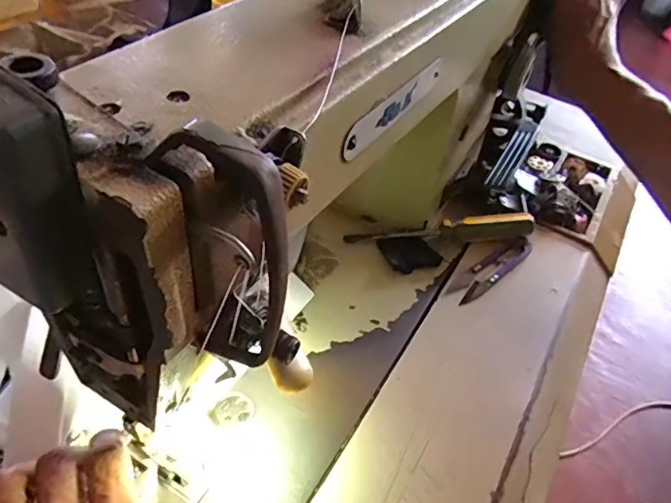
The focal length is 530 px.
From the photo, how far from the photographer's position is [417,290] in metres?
0.433

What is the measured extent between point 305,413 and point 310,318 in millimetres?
78

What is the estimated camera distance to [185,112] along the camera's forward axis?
0.587 feet

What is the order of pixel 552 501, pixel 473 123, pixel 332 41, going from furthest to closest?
pixel 552 501, pixel 473 123, pixel 332 41

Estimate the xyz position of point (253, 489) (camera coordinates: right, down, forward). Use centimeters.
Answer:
(-4.7, 13.8, 30.8)

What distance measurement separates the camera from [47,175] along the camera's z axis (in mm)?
141

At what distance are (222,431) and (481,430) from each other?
17.0 cm

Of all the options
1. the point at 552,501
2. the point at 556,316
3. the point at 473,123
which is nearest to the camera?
the point at 556,316

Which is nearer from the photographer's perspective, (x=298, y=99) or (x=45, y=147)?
(x=45, y=147)

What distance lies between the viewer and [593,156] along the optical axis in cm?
60.2

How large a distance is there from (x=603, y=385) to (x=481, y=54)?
1.153 meters

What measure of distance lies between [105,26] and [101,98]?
5.698 ft

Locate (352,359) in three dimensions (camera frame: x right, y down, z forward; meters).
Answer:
(0.012, 0.077, 0.377)

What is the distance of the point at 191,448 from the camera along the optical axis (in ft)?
1.060

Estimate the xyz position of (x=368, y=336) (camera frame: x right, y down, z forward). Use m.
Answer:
(0.025, 0.063, 0.394)

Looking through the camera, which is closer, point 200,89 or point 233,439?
point 200,89

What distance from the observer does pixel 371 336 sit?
395 millimetres

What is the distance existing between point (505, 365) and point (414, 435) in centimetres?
9.9

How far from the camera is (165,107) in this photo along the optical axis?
178mm

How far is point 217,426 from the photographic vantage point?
13.20 inches

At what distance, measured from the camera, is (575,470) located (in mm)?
1137

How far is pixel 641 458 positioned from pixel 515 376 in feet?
3.343

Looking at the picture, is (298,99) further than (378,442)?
No
